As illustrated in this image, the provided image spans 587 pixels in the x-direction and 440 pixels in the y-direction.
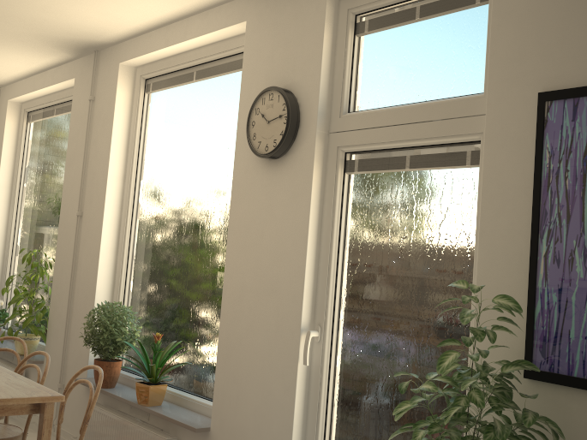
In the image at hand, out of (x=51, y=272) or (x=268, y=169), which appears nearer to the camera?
(x=268, y=169)

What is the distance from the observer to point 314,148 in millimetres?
3634

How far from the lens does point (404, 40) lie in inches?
134

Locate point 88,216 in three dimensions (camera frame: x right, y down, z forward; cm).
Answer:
(-149, -3, 552)

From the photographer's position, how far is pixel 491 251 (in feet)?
9.19

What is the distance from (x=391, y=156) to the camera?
11.2 feet

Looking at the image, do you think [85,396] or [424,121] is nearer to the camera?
[424,121]

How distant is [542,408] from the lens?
258cm

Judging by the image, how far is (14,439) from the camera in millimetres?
3989

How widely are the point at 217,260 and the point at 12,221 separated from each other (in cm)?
347

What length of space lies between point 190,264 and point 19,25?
209cm

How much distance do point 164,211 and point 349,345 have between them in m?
1.99

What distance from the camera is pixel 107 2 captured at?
4.54 meters

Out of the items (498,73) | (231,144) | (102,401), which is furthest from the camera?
(102,401)

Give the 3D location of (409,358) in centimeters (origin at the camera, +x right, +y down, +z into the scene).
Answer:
(48, 58, 321)

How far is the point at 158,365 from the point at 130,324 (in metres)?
0.56

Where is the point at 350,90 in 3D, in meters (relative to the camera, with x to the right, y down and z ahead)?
(0.27, -0.63, 3.65)

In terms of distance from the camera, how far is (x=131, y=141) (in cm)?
542

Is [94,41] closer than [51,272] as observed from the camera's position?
Yes

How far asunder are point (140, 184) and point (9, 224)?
2.48 m

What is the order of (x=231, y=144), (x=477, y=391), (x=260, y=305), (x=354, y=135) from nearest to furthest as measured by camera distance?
(x=477, y=391)
(x=354, y=135)
(x=260, y=305)
(x=231, y=144)

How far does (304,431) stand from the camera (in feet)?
11.8

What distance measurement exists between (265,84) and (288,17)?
0.37 meters
